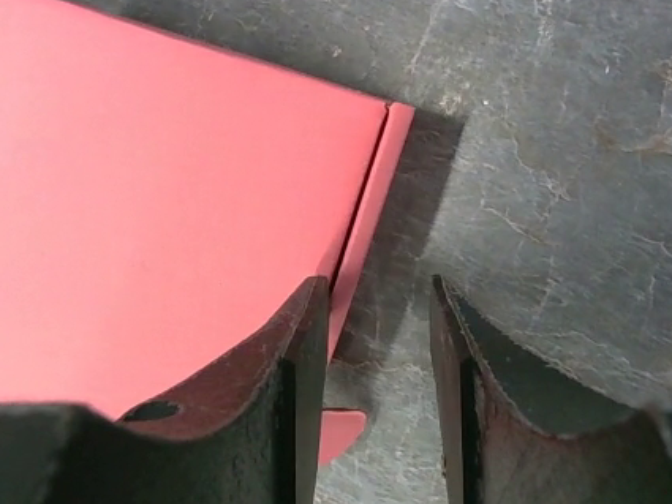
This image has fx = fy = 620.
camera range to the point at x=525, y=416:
70 millimeters
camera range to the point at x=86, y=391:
168 millimeters
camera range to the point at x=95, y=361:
166 millimeters
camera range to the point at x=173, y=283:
160 millimeters
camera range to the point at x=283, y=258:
155 millimeters
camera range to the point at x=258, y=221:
154 millimeters
